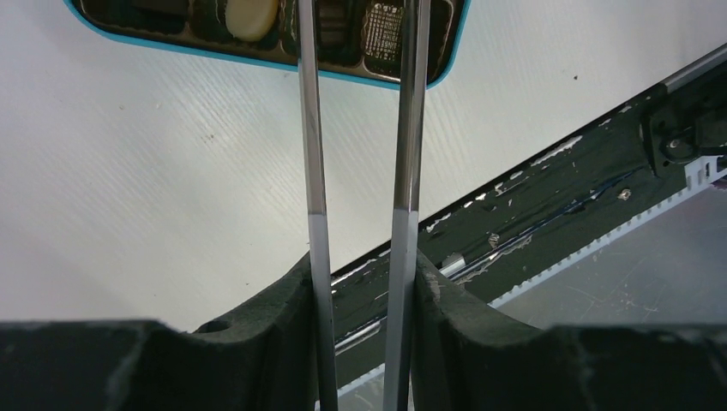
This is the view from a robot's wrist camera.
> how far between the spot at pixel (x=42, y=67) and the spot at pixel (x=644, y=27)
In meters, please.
0.399m
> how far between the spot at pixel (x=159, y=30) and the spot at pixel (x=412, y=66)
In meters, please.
0.140m
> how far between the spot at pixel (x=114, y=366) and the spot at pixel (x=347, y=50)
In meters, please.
0.197m
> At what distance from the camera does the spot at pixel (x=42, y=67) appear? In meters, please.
That's 0.209m.
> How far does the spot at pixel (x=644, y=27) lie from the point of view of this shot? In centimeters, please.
27.3cm from the camera.
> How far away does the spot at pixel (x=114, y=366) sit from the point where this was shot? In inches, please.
The spot at pixel (x=114, y=366) sits about 1.3in away.
